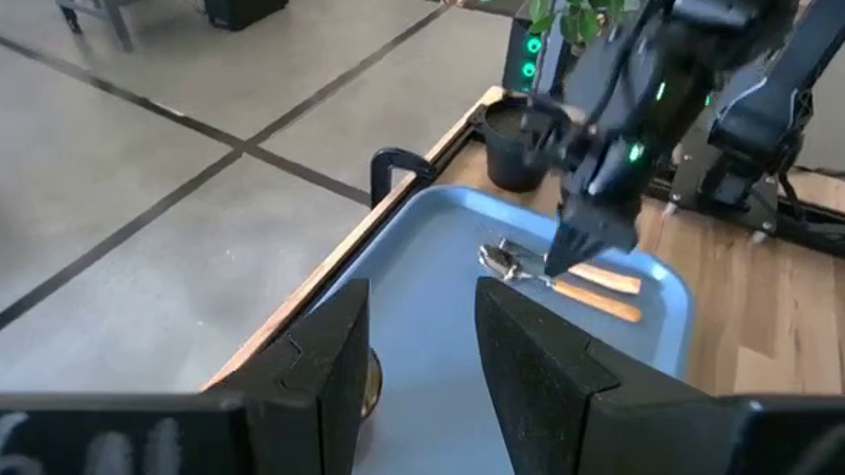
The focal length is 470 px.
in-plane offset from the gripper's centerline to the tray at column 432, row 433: Right: 32 millimeters, down: 282 millimeters.
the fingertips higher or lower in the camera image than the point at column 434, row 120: Lower.
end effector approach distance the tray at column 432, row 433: 245 millimeters.
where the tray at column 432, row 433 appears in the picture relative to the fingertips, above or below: Below.
